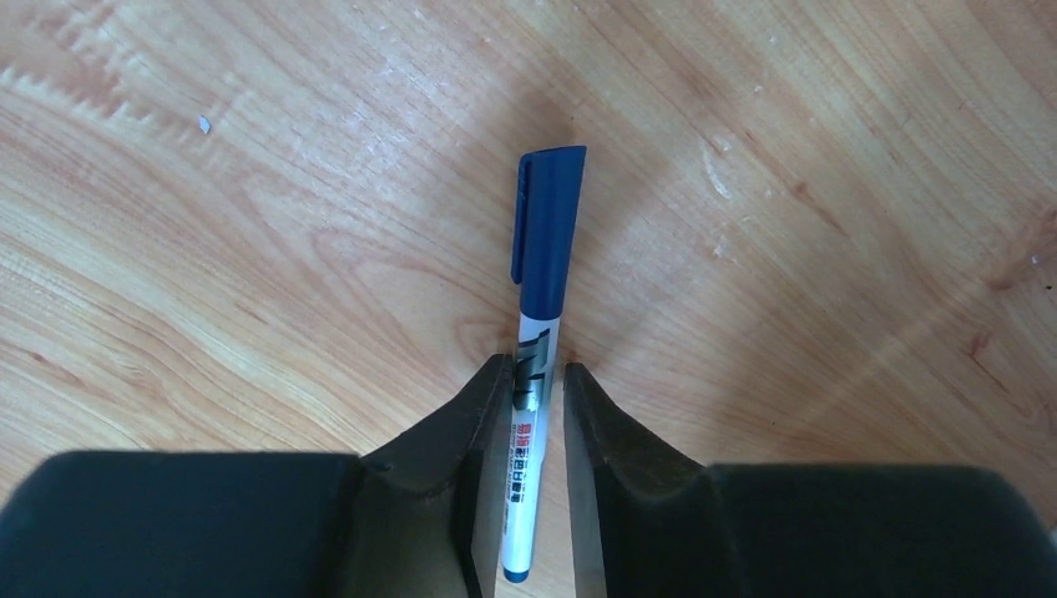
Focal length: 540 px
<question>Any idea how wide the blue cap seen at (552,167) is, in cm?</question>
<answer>1.4 cm.</answer>
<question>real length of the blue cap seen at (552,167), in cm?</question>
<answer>4.2 cm.</answer>
